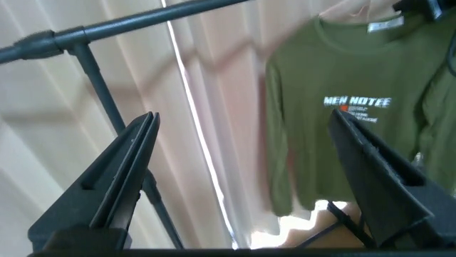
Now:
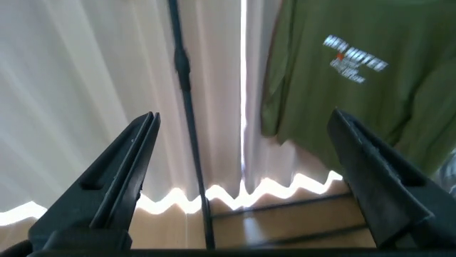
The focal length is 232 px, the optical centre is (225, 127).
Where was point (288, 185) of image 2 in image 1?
[279, 233]
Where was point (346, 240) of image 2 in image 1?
out of view
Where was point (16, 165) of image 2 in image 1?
out of view
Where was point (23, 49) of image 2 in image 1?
out of view
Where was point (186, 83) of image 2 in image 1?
[153, 193]
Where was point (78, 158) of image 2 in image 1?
out of view
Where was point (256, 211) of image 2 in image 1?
out of view
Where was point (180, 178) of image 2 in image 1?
out of view
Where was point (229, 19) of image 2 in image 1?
[179, 112]
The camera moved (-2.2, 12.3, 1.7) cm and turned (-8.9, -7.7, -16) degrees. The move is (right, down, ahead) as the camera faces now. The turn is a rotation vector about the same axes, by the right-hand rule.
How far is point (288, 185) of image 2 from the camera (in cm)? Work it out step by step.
In image 1: (279, 233)
Lens distortion: small
Corrected for the turn = (279, 233) rotated by (8.9, 7.7, 16) degrees = (282, 209)
Shift in y = 209 - 185 = 24 px
Pixels from centre = 209 - 127 = 82 px
Depth = (focal length * move down - pixels from centre * move ahead) / shift = (232 * 12.3 - 82 * 1.7) / 24 = (2853.6 - 139.4) / 24 = 2714.2 / 24 = 113.1 cm
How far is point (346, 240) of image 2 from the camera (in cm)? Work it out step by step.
In image 1: out of view, so can't triangulate
Estimated depth ≈ 98.5 cm
